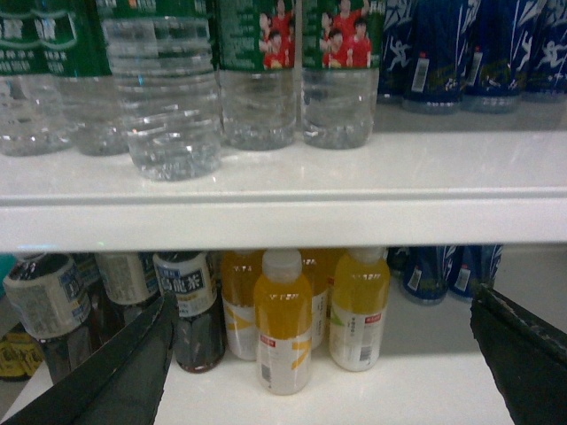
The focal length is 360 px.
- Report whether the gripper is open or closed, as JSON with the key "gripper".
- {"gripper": "open"}
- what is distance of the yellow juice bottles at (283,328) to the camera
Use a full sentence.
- The yellow juice bottles at (283,328) are at a depth of 14.4 in.
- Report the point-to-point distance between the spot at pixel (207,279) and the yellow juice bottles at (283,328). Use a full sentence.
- Measured point to point, the spot at pixel (207,279) and the yellow juice bottles at (283,328) are 4.0 in apart.
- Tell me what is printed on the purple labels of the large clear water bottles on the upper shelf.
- The labels are green, not purple; some show people in red.
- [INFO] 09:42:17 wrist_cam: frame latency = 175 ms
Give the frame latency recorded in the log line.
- 175 ms
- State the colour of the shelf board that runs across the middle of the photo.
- The shelf board is white.
